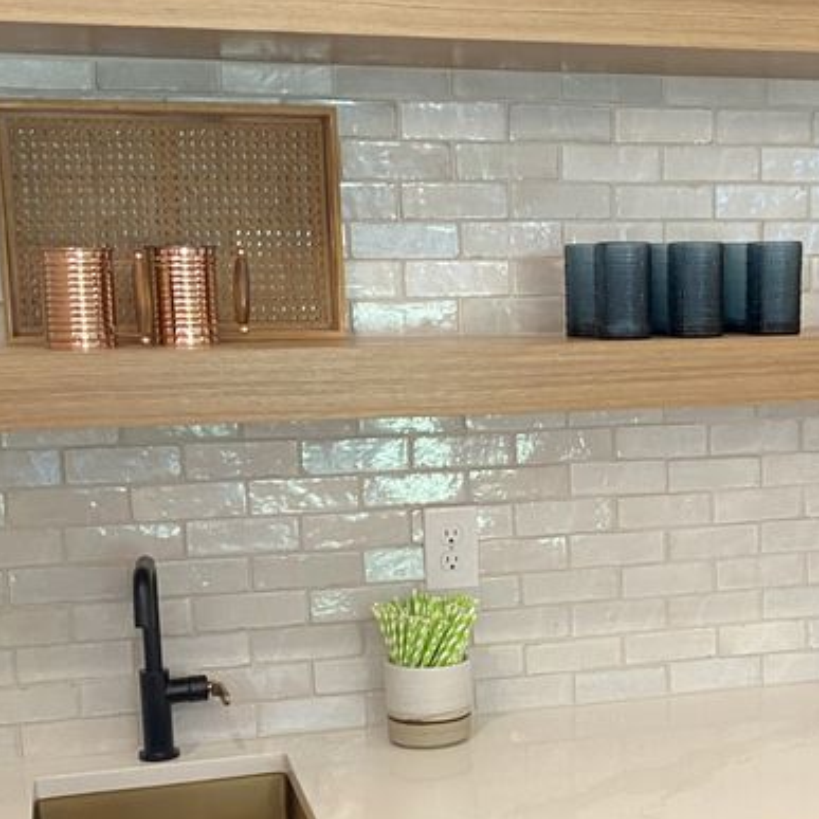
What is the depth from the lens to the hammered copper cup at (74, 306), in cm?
200.8
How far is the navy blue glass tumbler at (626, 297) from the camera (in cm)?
221.1
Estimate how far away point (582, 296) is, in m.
2.248
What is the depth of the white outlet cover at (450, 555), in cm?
244.1
